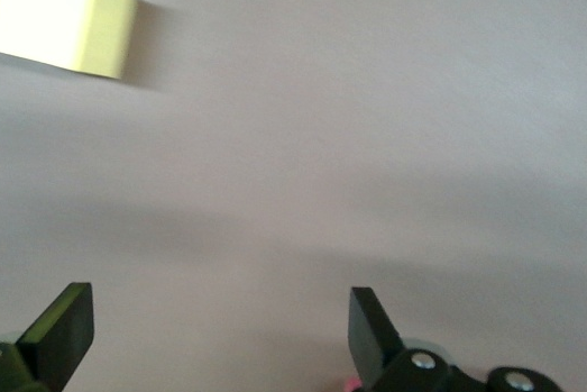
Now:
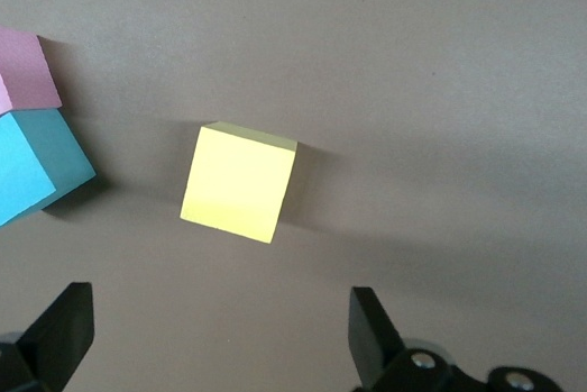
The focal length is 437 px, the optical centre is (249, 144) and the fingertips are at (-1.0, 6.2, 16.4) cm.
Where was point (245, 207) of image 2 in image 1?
[47, 33]
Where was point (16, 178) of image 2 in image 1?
out of view
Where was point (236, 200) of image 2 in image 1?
[40, 27]
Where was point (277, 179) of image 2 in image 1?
[79, 1]
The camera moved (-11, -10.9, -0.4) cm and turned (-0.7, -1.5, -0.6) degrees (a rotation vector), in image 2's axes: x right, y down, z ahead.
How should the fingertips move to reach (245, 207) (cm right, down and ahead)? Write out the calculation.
In image 1: (47, 33)
Lens distortion: small
Without the rotation = (47, 33) rotated by (0.7, 1.5, 0.6) degrees = (61, 27)
Disparity in x = 61 - 245 = -184 px
Pixels from centre = 61 - 249 = -188 px
Depth = (focal length * move right - pixels from centre * move ahead) / disparity = (437 * (-11) - (-188) * (-0.4)) / (-184) = (-4807 - 75.2) / (-184) = -4882.2 / (-184) = 26.5 cm
Right of the camera = (x - centre x) * depth / focal length = (245 - 249) * 26.5 / 437 = -0.2 cm
Down from the camera = (y - centre y) * depth / focal length = (207 - 144) * 26.5 / 437 = 3.8 cm
Offset = (right, down, depth) - fingertips = (-0.2, 3.8, 26.5) - (-1.0, 6.2, 16.4) = (0.8, -2.4, 10.1) cm
Would the fingertips close on that exact spot? no
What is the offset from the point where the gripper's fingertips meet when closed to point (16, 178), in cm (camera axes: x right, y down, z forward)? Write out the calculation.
In image 1: out of view, so can't triangulate
Estimated depth: about 28.8 cm
Right of the camera: about -15.5 cm
Down from the camera: about 2.3 cm
Offset = (right, down, depth) - fingertips = (-15.5, 2.3, 28.8) - (-1.0, 6.2, 16.4) = (-14.5, -3.9, 12.4) cm
Would the fingertips close on that exact spot? no
